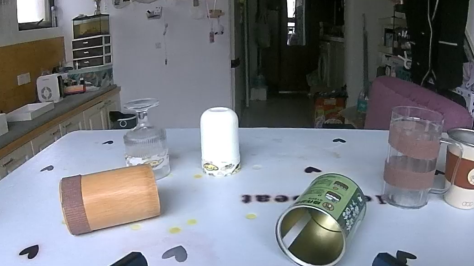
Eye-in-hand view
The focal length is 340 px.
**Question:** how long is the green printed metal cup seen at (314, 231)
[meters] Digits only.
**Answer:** 0.101

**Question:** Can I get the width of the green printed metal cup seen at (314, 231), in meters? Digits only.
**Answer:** 0.063

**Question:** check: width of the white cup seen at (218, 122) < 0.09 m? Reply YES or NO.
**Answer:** YES

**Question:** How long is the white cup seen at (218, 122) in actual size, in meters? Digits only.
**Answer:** 0.106

